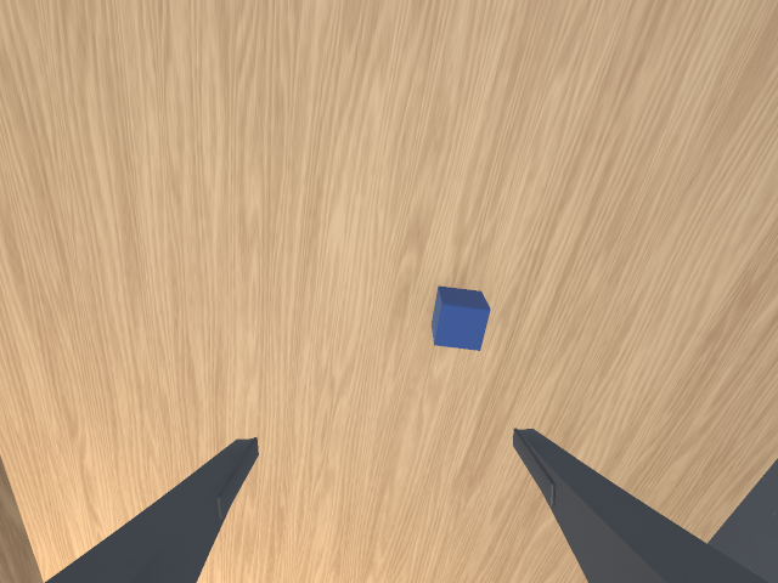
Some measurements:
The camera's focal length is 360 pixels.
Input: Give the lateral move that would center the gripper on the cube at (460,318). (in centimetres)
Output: Right: 7.1 cm
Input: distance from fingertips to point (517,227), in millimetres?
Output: 269 mm
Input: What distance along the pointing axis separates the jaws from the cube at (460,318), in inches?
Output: 7.9 in
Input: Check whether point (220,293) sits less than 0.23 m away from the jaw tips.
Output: No
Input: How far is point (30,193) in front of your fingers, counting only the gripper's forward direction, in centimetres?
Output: 24.6 cm
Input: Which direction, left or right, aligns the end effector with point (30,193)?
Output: Left
